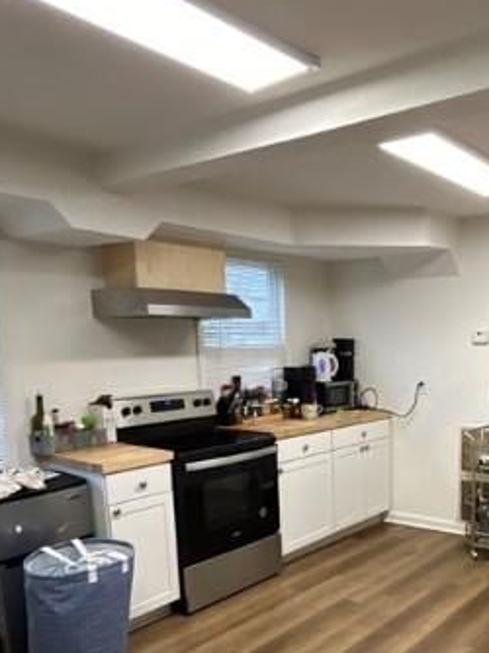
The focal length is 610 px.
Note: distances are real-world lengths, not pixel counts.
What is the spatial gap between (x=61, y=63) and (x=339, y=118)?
2.90ft

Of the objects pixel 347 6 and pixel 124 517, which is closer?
pixel 347 6

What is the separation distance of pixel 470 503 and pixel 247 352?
198 centimetres

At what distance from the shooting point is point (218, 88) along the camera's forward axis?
2.36 meters

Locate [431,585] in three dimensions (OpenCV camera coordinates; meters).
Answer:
(1.13, 1.58, 3.34)

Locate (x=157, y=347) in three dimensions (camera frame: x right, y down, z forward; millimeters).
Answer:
(-506, 176, 4041)

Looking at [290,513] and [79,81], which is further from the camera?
[290,513]

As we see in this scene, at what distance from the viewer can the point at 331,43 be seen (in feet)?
6.48

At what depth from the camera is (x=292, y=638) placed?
286 cm

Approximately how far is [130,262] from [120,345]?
52cm

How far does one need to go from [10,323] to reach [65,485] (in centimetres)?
92

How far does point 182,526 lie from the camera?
3273 mm

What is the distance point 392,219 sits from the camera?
4126mm

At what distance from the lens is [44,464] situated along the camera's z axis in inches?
134

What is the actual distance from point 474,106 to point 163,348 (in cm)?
257

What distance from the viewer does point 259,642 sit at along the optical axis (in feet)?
9.37

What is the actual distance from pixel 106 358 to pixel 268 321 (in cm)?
140

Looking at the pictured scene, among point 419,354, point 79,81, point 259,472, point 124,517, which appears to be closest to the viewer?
point 79,81

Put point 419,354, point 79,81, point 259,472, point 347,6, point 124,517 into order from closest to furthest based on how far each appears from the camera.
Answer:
1. point 347,6
2. point 79,81
3. point 124,517
4. point 259,472
5. point 419,354

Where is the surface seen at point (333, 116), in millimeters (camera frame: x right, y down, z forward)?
(332, -695, 2248)

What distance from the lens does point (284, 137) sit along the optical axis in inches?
95.2

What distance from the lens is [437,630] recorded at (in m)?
2.77
